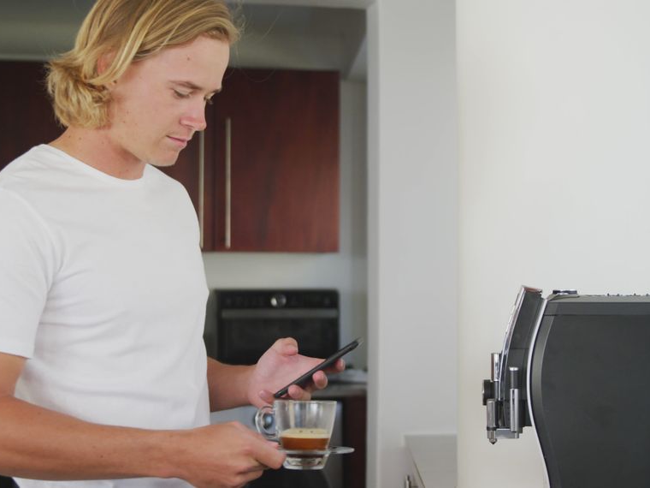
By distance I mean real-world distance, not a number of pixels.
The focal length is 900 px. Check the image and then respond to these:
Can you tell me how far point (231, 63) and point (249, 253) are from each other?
96cm

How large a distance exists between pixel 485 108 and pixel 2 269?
0.77 meters

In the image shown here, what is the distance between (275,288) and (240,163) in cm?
68

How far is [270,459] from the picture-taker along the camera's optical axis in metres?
1.18

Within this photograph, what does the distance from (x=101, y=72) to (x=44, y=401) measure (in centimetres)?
47

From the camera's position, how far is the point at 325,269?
4.58 metres

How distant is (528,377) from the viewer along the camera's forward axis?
112cm

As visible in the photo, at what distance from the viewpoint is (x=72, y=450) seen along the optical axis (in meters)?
1.13

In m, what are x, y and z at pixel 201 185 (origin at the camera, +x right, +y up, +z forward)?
(-0.57, 0.27, 4.16)

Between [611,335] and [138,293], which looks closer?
[611,335]

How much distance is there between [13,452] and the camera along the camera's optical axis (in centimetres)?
112

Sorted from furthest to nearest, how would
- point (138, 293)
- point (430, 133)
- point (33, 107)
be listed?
point (33, 107)
point (430, 133)
point (138, 293)

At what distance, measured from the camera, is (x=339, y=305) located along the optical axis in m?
4.55

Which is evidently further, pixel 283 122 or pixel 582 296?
pixel 283 122

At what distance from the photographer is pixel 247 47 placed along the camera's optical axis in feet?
14.4

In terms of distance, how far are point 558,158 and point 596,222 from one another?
0.12m

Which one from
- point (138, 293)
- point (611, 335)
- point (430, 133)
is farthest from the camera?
point (430, 133)

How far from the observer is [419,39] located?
3.00 metres

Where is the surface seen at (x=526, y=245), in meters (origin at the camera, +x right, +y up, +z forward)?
(0.32, 0.00, 1.42)

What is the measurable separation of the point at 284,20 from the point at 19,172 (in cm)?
312

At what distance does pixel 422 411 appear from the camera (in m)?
2.94

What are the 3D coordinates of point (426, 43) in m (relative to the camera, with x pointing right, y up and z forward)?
(0.34, 0.67, 3.00)
